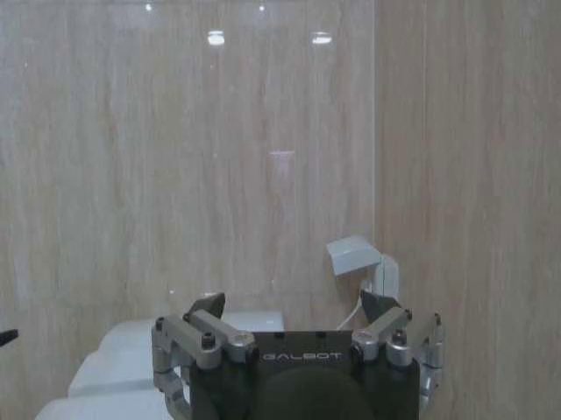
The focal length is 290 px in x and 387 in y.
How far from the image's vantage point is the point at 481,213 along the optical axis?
0.387 metres

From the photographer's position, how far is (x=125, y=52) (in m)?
0.714

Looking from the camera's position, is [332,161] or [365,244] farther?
[332,161]

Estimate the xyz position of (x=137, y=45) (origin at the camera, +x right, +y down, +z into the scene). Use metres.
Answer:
(-0.361, -0.314, 0.713)

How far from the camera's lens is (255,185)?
76.1 cm

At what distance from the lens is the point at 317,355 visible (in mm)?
128

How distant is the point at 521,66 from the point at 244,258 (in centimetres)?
62.2

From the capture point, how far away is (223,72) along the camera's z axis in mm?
731

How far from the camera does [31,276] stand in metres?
0.744

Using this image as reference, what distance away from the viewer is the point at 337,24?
73.5 centimetres

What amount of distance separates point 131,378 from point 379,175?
634 mm

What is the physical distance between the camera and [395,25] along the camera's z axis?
0.621 m

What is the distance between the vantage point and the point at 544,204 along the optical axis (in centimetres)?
29.9

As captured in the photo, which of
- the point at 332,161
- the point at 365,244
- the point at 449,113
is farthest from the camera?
the point at 332,161

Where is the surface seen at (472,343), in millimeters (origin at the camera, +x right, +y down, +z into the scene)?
(275, 142, 410)

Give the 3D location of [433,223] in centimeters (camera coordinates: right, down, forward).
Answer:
(26.7, 1.4, 50.0)

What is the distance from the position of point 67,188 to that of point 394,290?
83.0 cm

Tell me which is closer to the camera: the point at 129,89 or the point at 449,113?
the point at 449,113

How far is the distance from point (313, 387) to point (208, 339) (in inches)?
1.93

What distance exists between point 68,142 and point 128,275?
294mm

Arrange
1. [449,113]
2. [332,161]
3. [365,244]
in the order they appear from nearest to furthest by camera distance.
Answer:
1. [449,113]
2. [365,244]
3. [332,161]

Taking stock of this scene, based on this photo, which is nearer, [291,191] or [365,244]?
[365,244]

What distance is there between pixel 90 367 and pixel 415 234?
25.67 inches
